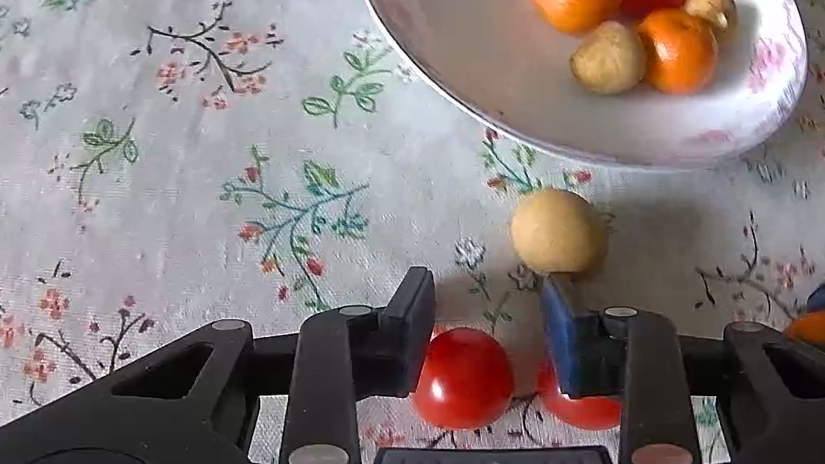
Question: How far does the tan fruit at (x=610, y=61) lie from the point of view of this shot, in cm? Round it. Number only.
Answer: 19

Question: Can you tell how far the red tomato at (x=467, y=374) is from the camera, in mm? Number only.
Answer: 137

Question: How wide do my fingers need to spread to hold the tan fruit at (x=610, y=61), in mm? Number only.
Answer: 25

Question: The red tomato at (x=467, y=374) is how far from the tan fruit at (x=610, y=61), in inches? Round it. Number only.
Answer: 4

